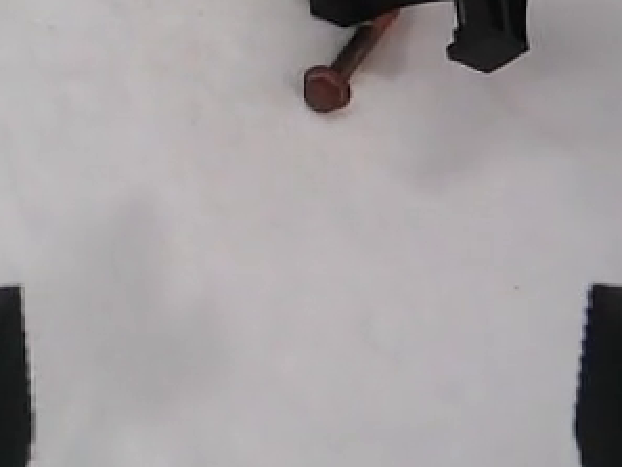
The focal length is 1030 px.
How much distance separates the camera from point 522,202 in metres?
0.42

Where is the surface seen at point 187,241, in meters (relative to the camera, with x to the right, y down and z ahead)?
(-0.043, 0.003, 0.359)

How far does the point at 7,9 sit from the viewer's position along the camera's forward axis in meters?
0.36

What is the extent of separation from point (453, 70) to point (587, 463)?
1.076ft

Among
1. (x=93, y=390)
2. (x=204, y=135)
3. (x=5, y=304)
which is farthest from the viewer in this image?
(x=204, y=135)

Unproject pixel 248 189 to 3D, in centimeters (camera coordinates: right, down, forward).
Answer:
(-2.3, -1.6, 37.6)

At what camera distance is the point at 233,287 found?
1.180 ft

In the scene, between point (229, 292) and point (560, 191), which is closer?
point (229, 292)

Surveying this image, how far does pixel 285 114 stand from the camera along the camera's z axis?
1.292 ft

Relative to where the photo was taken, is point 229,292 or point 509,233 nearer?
point 229,292

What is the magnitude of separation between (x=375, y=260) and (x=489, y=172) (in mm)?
69

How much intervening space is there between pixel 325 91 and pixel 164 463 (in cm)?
14.8

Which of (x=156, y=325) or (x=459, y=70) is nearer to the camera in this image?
(x=156, y=325)

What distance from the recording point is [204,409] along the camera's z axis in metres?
0.34

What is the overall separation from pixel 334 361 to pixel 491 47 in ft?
0.40

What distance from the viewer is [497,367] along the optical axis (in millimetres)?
388

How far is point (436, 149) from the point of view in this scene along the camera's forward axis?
41.5 cm

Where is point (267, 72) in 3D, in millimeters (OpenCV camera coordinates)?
(-17, -62, 398)

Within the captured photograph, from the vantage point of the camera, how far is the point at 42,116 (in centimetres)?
35.5

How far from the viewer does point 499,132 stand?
1.414 ft

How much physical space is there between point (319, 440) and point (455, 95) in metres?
0.16

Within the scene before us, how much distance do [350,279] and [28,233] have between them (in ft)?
0.38

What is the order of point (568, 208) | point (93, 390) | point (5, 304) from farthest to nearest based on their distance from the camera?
1. point (568, 208)
2. point (93, 390)
3. point (5, 304)
